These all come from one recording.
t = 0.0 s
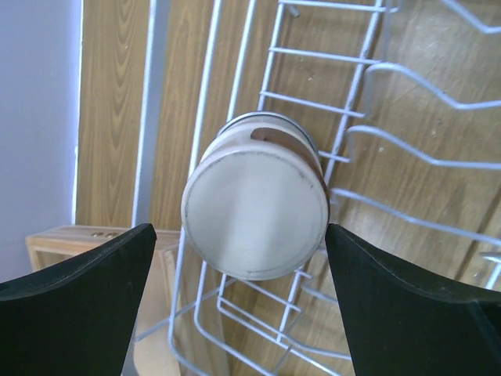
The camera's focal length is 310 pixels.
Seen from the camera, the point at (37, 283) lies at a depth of 3.1 inches.
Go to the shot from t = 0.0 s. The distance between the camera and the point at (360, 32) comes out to 8.0 inches.
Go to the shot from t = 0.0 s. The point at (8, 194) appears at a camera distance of 13.0 inches.
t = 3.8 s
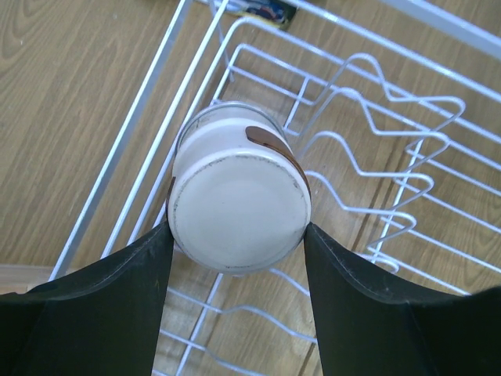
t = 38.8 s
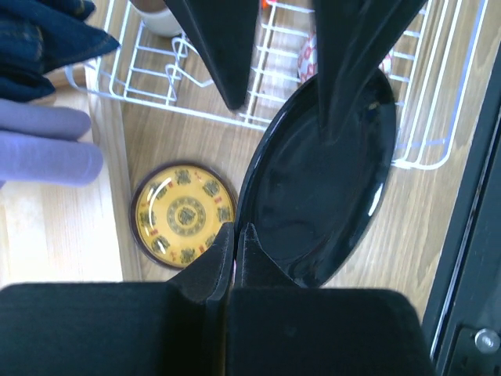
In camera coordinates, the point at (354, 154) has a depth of 7.7 inches.
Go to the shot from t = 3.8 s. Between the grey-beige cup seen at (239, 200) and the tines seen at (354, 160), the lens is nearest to the grey-beige cup.
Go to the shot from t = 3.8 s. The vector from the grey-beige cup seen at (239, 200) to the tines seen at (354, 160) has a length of 7.0 inches.
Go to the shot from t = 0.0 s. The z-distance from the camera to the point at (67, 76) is 13.2 inches.
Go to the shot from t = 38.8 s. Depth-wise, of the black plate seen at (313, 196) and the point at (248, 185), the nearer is the point at (248, 185).
